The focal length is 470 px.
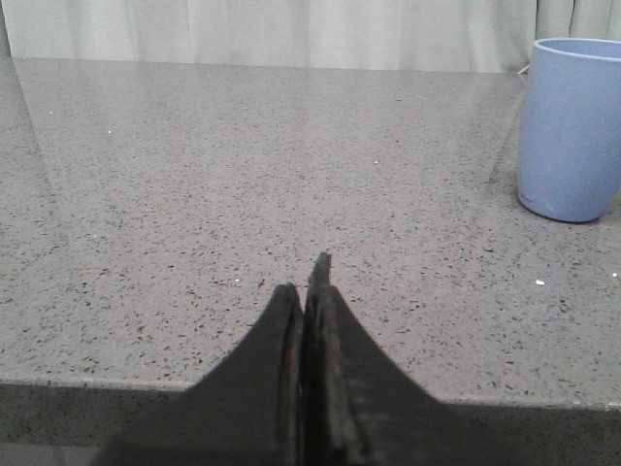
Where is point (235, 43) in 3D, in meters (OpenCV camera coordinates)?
(-0.118, -0.260, 0.739)

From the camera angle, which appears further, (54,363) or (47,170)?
(47,170)

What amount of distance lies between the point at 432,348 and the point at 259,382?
0.153 metres

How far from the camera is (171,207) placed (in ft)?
1.057

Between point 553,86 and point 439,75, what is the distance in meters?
0.471

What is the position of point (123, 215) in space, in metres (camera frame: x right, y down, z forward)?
(-0.122, 0.002, 0.311)

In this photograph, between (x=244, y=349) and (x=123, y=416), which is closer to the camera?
(x=244, y=349)

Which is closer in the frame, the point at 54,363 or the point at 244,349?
the point at 244,349

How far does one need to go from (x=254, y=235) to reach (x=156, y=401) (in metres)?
0.118

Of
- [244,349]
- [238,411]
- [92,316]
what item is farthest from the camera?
[92,316]

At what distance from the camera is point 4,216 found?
0.307 metres

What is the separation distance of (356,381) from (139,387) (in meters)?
0.142

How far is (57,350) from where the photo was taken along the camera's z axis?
0.204m

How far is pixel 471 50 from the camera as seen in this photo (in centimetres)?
74.0

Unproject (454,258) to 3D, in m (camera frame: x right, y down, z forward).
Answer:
(0.082, 0.027, 0.274)

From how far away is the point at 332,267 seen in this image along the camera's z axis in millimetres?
264

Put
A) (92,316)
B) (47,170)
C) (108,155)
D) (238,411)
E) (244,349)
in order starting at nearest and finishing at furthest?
(238,411) < (244,349) < (92,316) < (47,170) < (108,155)

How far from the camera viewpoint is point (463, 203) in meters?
0.338

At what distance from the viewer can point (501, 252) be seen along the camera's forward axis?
28.1cm

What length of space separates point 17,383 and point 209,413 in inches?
6.53

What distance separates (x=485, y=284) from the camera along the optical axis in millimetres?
252

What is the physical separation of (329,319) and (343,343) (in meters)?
0.010

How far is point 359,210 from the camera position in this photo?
12.81 inches
